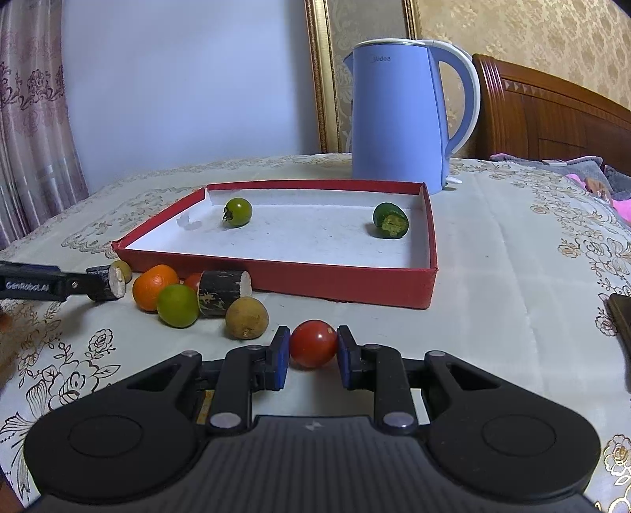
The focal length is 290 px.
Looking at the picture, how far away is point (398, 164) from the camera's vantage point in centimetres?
38.2

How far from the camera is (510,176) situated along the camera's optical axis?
0.460 m

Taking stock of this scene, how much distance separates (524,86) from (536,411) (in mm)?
1330

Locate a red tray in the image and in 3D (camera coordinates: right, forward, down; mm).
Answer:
[347,276], at (23, 200, 9)

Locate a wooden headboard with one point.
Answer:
(552,118)

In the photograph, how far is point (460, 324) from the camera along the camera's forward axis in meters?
0.179

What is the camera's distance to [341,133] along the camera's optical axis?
99.7 centimetres

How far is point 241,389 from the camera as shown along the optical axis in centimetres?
7.0

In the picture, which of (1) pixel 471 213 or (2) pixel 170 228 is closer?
(1) pixel 471 213

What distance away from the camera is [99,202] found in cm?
64.0

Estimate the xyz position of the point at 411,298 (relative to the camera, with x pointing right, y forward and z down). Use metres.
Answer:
(0.068, 0.195, 0.024)

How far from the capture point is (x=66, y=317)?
216 millimetres

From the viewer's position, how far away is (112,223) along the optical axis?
1.494ft

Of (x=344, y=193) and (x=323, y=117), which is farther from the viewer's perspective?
(x=323, y=117)

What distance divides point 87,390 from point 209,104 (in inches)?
46.18

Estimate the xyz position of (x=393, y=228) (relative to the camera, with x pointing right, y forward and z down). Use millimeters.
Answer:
(79, 281, -35)

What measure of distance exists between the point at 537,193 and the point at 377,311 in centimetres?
40.6

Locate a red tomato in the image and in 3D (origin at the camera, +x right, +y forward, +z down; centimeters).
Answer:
[314, 343], at (0.0, 12.9, 3.6)

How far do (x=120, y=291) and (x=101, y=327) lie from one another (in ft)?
0.153

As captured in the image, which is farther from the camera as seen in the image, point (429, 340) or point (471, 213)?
point (471, 213)

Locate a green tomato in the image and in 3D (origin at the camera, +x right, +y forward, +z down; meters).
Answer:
(238, 212), at (-0.089, 0.337, -0.060)

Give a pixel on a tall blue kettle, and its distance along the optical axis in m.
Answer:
(402,118), 0.352 m
